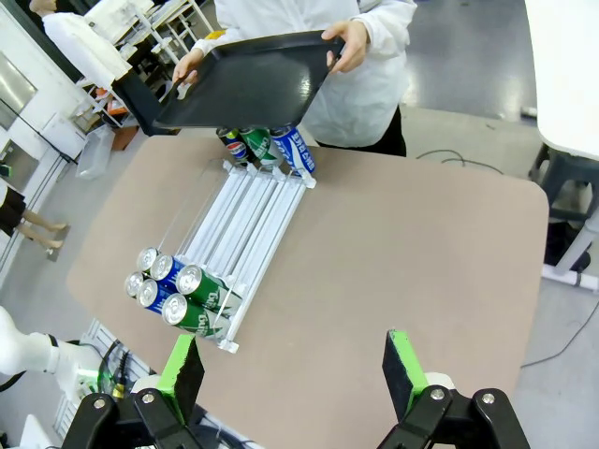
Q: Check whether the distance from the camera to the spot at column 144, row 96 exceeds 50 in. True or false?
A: True.
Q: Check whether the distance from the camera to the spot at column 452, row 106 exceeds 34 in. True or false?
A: True.
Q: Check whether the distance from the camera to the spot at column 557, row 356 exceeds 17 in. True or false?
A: True.
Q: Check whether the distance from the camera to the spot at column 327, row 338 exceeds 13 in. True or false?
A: True.
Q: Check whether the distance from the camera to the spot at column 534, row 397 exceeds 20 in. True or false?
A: True.
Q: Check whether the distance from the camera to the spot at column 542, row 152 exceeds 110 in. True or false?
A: False.
